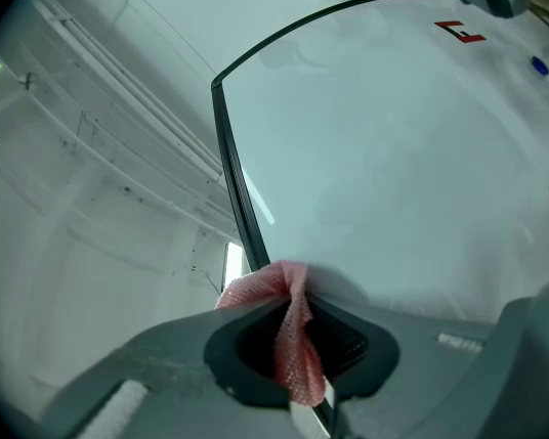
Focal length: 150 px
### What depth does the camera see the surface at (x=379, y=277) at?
90 mm

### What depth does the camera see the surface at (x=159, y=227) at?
1722 mm

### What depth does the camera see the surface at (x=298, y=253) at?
113 mm

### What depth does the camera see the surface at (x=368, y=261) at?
94 mm

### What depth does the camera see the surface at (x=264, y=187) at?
130 mm

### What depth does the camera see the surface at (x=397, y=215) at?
89 mm

